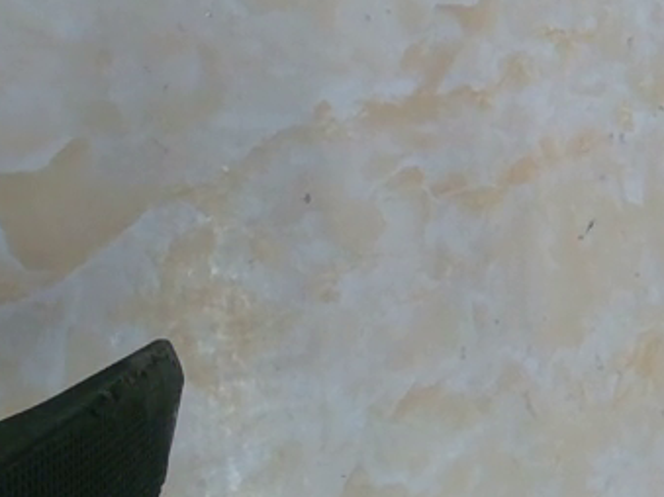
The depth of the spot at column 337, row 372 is 25.4 centimetres.
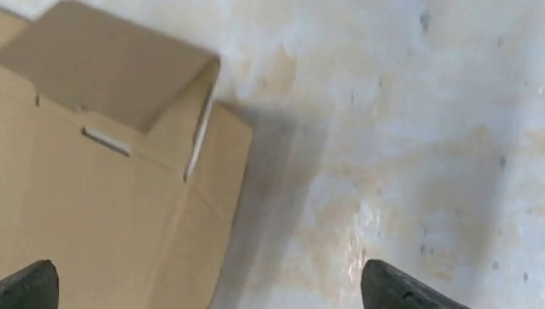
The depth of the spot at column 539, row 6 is 18.3 centimetres.
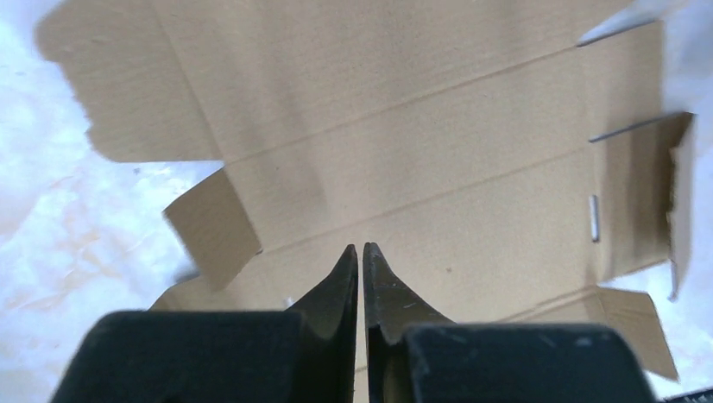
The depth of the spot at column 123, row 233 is 18.5 centimetres.
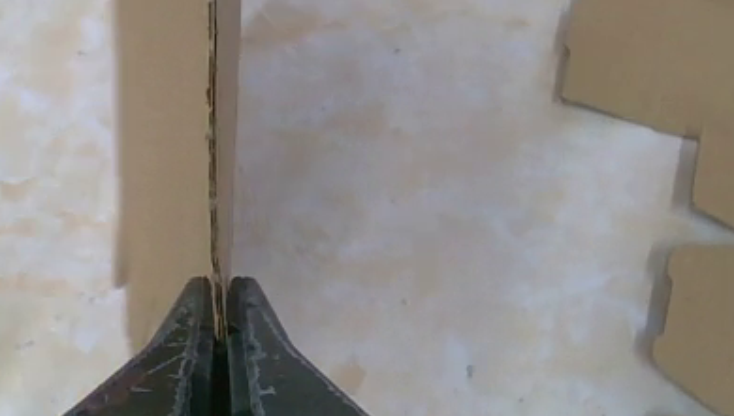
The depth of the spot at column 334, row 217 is 42.6 centimetres.
